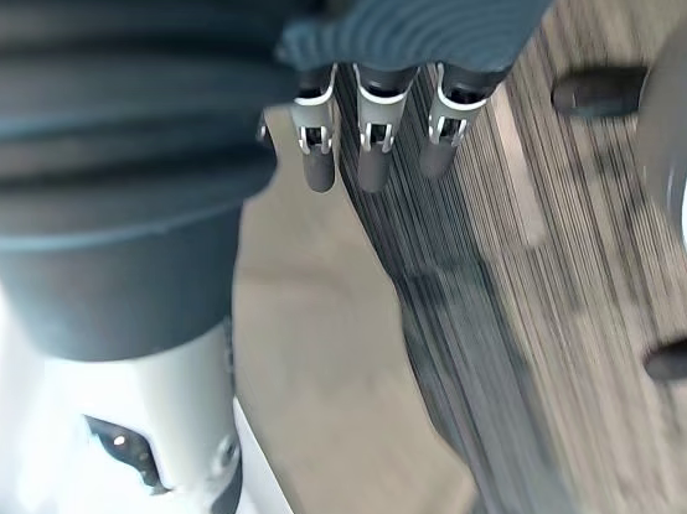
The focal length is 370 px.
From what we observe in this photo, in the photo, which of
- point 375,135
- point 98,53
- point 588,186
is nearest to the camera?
point 98,53

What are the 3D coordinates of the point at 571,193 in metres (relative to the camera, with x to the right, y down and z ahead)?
(0.361, -0.100, 0.593)

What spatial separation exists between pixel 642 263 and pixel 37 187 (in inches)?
29.58

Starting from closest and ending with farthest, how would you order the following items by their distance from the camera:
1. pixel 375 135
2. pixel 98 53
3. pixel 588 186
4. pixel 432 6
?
pixel 98 53
pixel 432 6
pixel 375 135
pixel 588 186

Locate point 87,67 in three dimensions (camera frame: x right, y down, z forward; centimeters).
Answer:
(-2.9, -2.1, 4.4)

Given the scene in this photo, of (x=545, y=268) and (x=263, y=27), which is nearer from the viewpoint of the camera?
(x=263, y=27)

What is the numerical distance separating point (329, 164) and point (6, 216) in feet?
0.439

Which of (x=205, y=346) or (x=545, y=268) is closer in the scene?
(x=205, y=346)

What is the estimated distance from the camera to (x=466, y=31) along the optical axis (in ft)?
0.242

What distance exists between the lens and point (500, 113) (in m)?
0.608

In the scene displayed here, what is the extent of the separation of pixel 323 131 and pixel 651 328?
73.9cm

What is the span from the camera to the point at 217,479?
0.077m

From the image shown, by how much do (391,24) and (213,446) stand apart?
0.086m

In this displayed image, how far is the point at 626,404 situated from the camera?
688 mm

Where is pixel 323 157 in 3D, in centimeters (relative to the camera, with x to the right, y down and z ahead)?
(-0.8, -4.1, 16.0)

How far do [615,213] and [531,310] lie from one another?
20.9cm

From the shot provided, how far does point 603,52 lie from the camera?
52.2 cm

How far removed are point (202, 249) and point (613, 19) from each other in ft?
2.179

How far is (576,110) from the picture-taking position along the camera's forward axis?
0.548 metres

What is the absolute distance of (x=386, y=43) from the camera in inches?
2.79

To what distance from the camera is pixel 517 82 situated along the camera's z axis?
1.918 ft

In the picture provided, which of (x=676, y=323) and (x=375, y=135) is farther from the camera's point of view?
(x=676, y=323)

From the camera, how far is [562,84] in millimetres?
551
